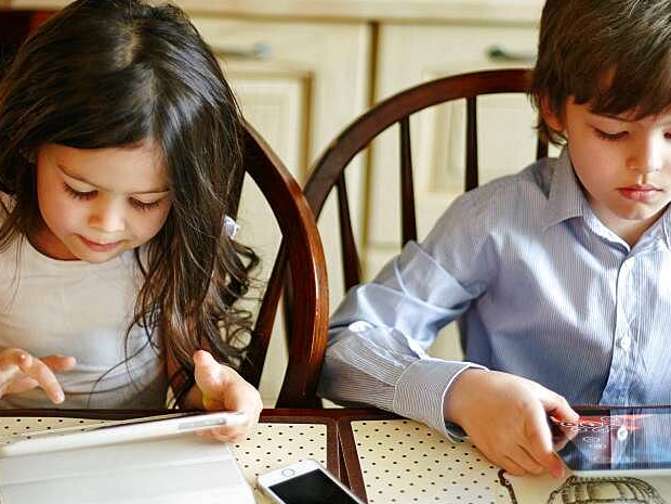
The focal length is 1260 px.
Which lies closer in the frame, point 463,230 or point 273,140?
point 463,230

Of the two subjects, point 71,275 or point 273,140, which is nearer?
point 71,275

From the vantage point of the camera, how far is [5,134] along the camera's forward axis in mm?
1264

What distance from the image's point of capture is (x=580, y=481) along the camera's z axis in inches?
44.0

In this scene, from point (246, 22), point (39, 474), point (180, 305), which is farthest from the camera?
point (246, 22)

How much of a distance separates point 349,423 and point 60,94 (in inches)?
16.4

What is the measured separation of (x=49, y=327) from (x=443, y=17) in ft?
3.16

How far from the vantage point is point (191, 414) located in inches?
44.6

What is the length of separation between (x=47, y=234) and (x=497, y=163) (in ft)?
3.50

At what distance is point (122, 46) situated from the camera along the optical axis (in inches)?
47.8

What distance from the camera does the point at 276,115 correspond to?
7.28 ft

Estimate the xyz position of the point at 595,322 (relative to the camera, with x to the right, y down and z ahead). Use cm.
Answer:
(29, 8, 142)

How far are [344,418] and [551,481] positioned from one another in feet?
0.68

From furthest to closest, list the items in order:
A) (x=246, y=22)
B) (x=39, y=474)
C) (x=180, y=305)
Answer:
(x=246, y=22), (x=180, y=305), (x=39, y=474)

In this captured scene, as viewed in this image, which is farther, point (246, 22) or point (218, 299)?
point (246, 22)

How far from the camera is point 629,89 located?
1.24 metres

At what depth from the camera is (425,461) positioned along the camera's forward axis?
1.14m

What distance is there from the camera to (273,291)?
1.42 metres

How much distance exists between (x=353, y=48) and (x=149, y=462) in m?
1.18

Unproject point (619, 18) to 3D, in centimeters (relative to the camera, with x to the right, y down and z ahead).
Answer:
(29, -23, 126)

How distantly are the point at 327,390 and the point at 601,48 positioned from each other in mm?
452

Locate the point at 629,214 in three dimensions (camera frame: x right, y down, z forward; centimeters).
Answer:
(31, -4, 133)

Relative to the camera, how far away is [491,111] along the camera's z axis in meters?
2.21
